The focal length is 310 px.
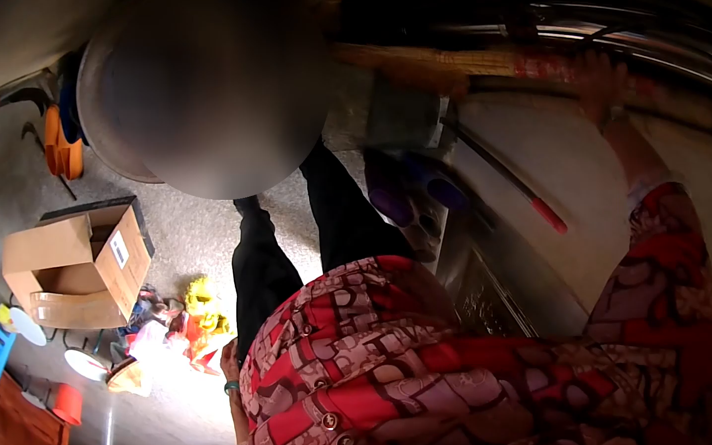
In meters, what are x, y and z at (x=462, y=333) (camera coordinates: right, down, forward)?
(0.086, 0.091, 0.229)

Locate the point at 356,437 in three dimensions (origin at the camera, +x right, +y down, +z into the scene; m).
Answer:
(-0.003, 0.120, 0.142)

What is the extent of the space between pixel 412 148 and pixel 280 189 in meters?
0.49

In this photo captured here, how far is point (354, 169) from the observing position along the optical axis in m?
1.10

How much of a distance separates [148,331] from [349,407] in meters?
1.36

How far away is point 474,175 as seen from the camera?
1029 mm

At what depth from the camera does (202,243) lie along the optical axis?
3.663 feet

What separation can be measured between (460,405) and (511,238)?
85.0cm

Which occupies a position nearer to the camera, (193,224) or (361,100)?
(361,100)

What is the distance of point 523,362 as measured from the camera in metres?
0.15

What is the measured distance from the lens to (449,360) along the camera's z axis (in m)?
0.18

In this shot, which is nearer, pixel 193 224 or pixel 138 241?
pixel 138 241

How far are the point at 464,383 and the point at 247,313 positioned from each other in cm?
44.0

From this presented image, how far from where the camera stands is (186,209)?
1.03 metres

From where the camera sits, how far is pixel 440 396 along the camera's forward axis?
0.489 feet

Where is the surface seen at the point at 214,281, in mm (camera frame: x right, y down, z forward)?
(-625, 240, 1222)

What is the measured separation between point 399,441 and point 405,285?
253 millimetres

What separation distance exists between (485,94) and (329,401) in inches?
35.48

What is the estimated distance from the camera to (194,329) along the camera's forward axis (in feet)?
4.00

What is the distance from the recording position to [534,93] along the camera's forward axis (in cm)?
61.5
